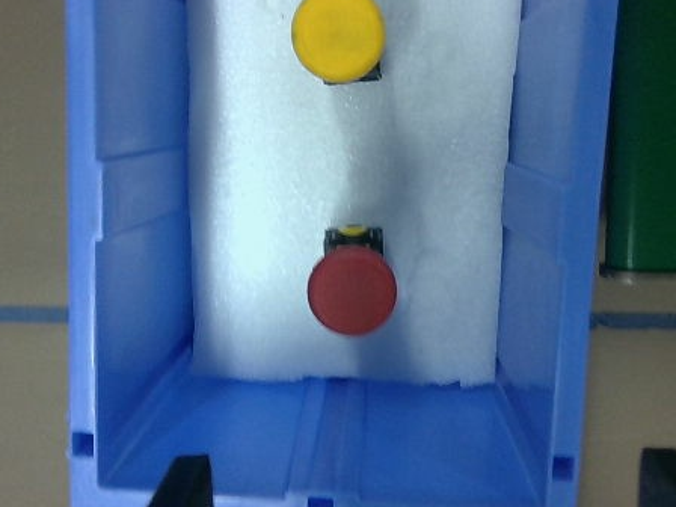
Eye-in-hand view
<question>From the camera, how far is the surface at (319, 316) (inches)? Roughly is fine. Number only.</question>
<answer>12</answer>
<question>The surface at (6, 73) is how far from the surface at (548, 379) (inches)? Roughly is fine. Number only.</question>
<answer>13</answer>
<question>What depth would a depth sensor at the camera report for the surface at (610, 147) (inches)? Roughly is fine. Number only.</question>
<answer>13</answer>
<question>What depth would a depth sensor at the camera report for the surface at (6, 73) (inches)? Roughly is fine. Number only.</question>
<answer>16</answer>
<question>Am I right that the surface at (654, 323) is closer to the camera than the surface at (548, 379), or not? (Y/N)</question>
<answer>N</answer>
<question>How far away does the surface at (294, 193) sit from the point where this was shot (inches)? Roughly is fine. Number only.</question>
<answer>15</answer>
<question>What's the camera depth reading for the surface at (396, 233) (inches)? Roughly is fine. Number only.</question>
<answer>15</answer>
